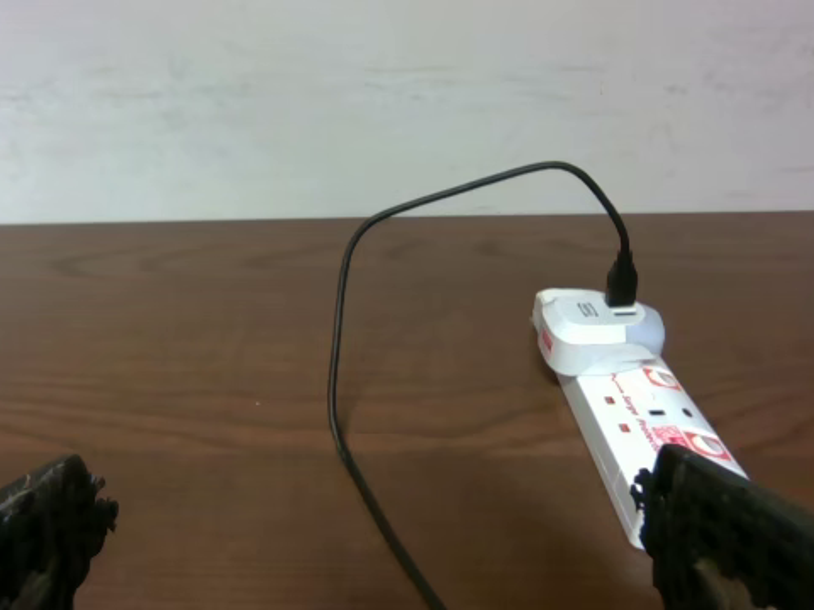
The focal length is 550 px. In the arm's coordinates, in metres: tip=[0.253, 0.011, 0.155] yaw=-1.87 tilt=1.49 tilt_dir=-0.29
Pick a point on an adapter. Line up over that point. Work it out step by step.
Adapter: pixel (592, 319)
Where the gripper would land: below the image
Error right in the image ≈ 0.131 m
Error up in the image ≈ 0.216 m
Image right, in the arm's axes = (cos(yaw), sin(yaw)) = (cos(-1.87), sin(-1.87)) = (-0.295, -0.956)
Image up, in the arm's axes = (-sin(yaw), cos(yaw)) = (0.956, -0.295)
Move = error right * image right + error up * image up = 0.131 * (-0.295, -0.956) + 0.216 * (0.956, -0.295) = (0.168, -0.189) m
New position = tip + move = (0.253, 0.011) + (0.168, -0.189) = (0.421, -0.178) m
Length of the move = sqrt(0.168^2 + (-0.189)^2) = 0.253 m
Lined up to begin with (within 0.02 m)? 0.253 >= 0.02, so no
